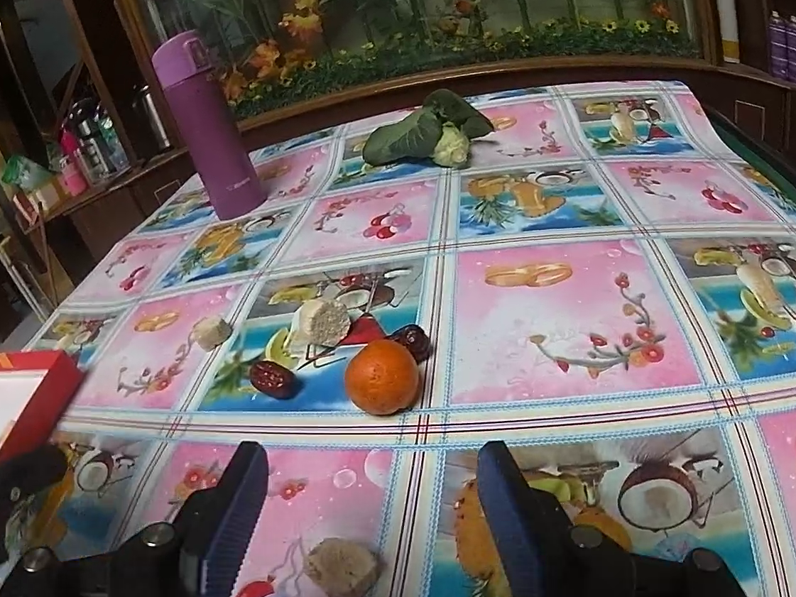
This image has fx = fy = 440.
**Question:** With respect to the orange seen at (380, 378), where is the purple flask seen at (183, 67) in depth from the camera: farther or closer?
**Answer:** farther

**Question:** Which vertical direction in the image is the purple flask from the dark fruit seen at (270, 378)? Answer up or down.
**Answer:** up

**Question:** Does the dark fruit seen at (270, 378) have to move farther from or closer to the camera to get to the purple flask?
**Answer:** farther

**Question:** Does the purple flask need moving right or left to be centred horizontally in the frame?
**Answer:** right

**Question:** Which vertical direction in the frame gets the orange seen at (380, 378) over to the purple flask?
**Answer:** up

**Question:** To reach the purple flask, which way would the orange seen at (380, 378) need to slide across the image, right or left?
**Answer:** left

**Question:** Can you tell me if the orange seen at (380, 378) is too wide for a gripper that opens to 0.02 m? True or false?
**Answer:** True

